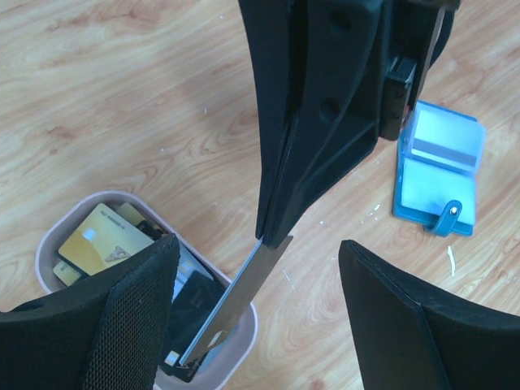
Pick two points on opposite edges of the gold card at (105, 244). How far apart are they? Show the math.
Real span ~ 5.4 cm
Edge pixels: (83, 270), (127, 221)
Apparent span = sqrt((127 - 83)**2 + (270 - 221)**2) = 66 px
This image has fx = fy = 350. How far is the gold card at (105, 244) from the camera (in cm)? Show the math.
Distance from the camera = focal length * real span / apparent span = 350 * 5.4 / 66 = 28.6 cm
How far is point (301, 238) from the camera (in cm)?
37.1
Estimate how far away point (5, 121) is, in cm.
33.7
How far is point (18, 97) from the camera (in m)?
0.346
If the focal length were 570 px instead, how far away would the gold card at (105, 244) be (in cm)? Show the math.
Distance from the camera = focal length * real span / apparent span = 570 * 5.4 / 66 = 46.6 cm
